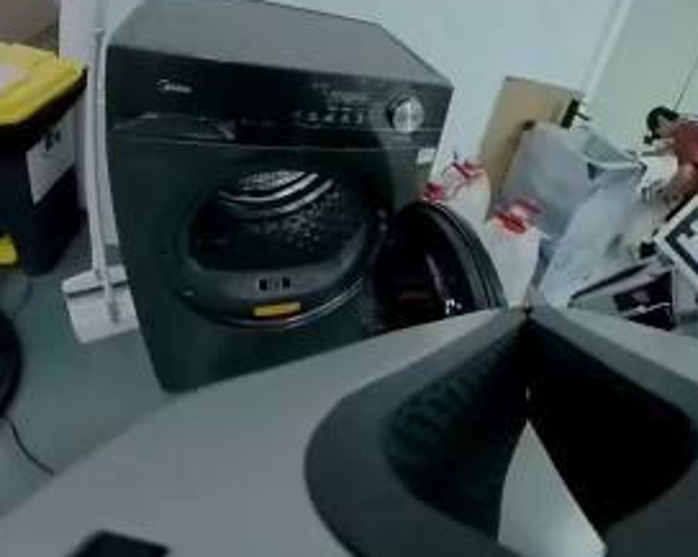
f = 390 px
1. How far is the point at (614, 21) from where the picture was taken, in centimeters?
138.7 cm
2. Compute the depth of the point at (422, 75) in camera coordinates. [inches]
26.4 in
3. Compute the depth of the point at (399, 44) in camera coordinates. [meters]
0.842 m
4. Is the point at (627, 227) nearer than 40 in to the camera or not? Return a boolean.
False
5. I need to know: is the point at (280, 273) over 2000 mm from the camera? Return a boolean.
False
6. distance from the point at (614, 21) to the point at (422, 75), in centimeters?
168.8 cm
